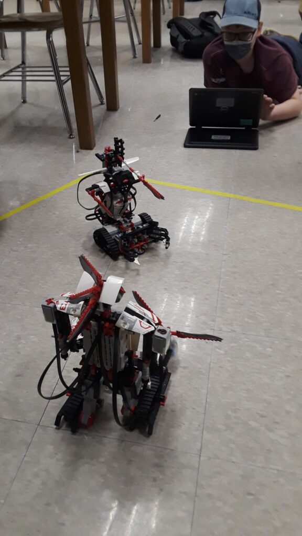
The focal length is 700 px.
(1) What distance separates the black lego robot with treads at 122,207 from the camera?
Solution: 211.0 centimetres or so.
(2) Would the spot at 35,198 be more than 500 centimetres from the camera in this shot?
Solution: no
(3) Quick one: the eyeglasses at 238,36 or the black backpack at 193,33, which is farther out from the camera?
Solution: The black backpack, by depth.
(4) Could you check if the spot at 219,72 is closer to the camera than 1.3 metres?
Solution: no
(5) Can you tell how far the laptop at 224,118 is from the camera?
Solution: It's roughly 267.2 centimetres from the lens.
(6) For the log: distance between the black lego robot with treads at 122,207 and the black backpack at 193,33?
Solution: Close to 171.5 centimetres.
